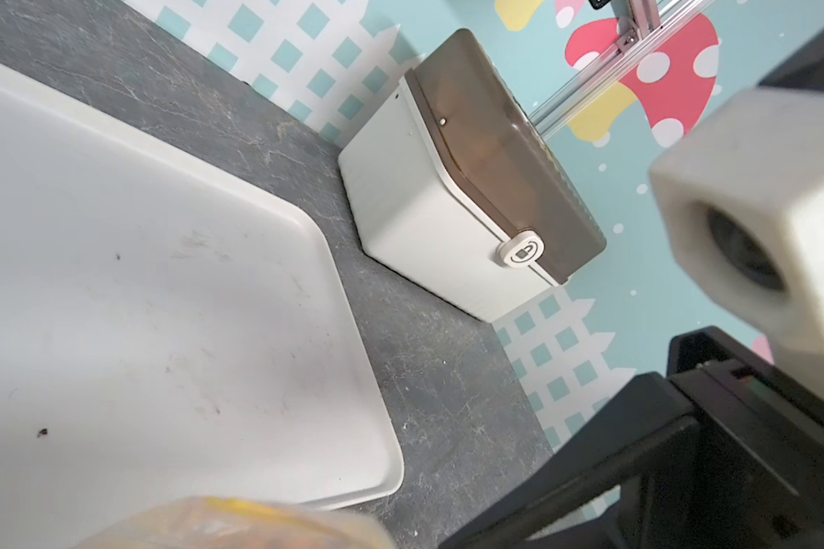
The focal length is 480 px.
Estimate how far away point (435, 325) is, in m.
0.615
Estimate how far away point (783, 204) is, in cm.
6.2
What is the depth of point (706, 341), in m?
0.144
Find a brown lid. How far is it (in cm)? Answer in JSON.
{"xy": [502, 166], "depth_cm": 49.6}
